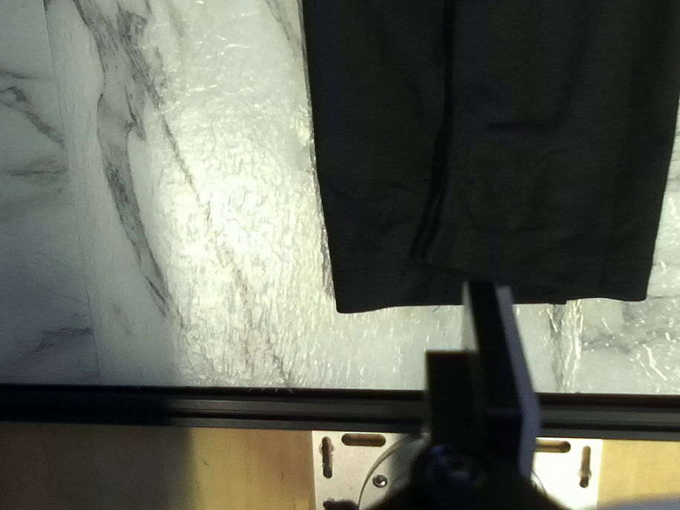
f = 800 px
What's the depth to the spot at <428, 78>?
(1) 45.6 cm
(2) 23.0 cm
1
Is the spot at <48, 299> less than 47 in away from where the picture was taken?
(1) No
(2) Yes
2
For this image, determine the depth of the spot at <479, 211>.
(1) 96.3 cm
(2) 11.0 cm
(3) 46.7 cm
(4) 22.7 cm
3
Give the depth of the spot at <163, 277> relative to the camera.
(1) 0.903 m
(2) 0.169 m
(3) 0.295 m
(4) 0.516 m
4
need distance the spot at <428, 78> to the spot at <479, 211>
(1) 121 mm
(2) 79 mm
2
